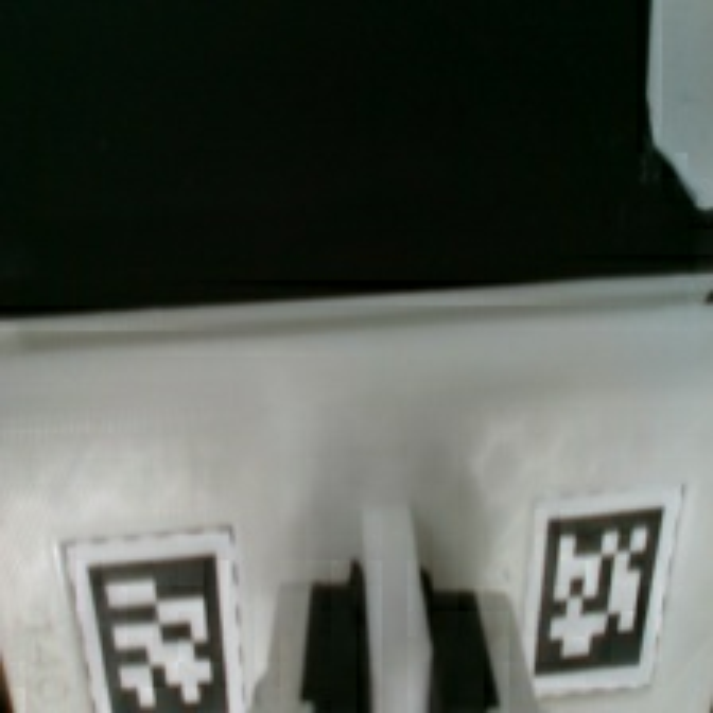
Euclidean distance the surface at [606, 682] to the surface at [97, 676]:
119 millimeters
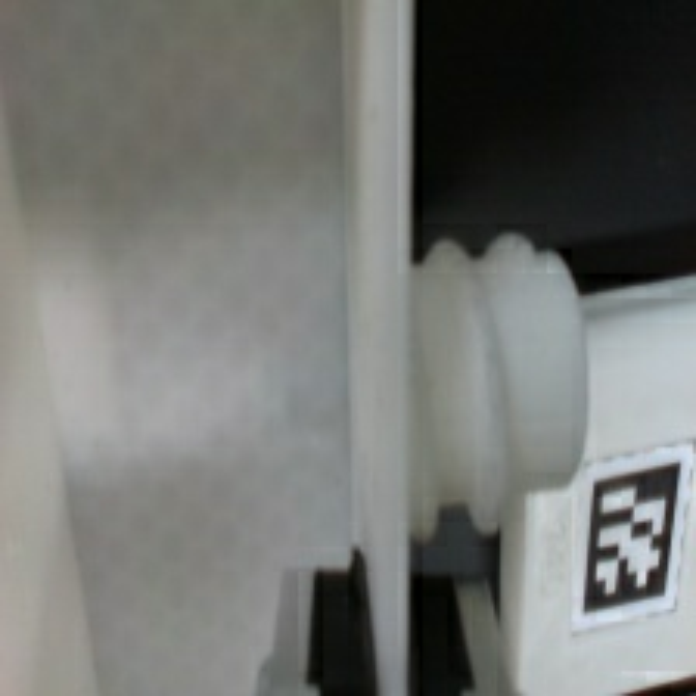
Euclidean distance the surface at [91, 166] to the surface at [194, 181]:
17 millimeters
